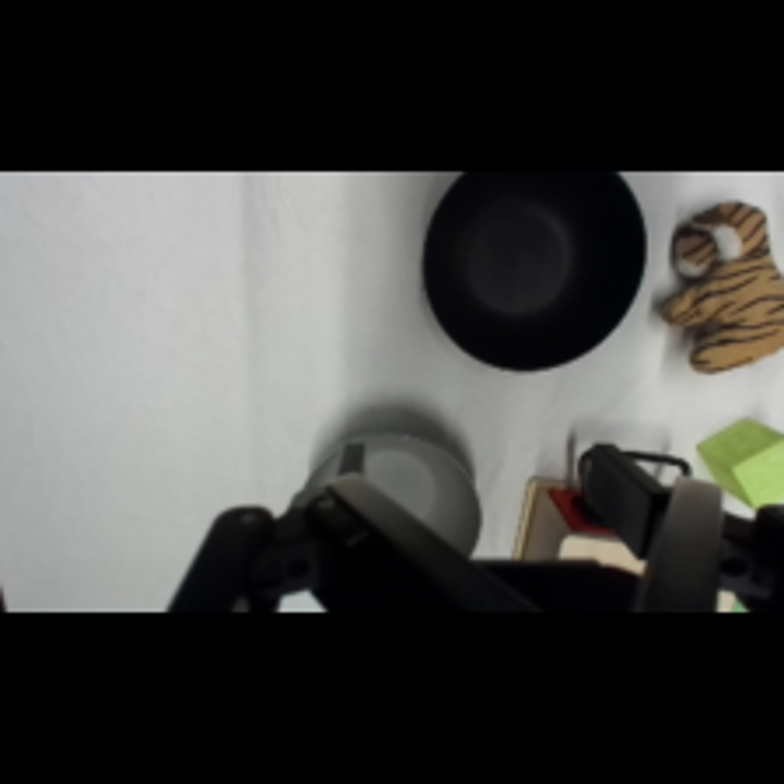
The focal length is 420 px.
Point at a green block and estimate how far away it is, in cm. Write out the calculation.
Position in the image: (747, 460)
Edges: (742, 421), (742, 502)
Size in the image = 502 - 421 = 81 px
Actual size ≈ 7.8 cm
Distance from the camera = focal length · actual size / size in the image = 420 · 7.8 / 81 = 40.4 cm
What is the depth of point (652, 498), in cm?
11.3
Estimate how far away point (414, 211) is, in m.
0.397
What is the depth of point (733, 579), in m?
0.104
